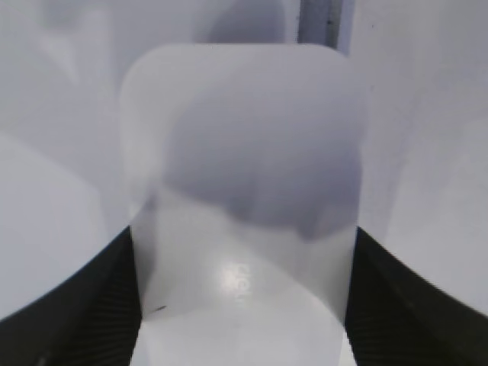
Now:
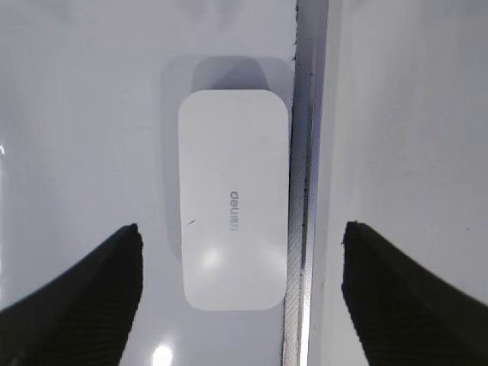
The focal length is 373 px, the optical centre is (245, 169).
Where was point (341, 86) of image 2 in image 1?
[369, 37]
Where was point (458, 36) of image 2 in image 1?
out of view
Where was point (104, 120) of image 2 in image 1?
out of view
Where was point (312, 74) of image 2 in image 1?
[321, 15]
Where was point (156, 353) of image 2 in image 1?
out of view
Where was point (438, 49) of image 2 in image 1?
out of view
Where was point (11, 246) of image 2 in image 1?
out of view
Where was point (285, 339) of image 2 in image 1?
out of view
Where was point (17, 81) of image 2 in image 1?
out of view
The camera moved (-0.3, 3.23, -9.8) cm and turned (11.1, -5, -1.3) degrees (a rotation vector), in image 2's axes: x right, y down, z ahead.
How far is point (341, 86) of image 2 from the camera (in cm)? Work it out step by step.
In image 1: (369, 37)
Lens distortion: small
Without the rotation = (369, 37) rotated by (-11.1, 5, 1.3) degrees = (402, 114)
Shift in x = 402 - 341 = 61 px
Pixels from centre = 402 - 245 = 157 px
Depth = (focal length × move right - pixels from centre × move ahead) / shift = (373 × (-0.3) - 157 × (-9.8)) / 61 = (-111.9 - (-1538.6)) / 61 = 1426.7 / 61 = 23.4 cm
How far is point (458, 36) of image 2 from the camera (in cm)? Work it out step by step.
In image 1: out of view, so can't triangulate
Depth by eye ≈ 22.8 cm
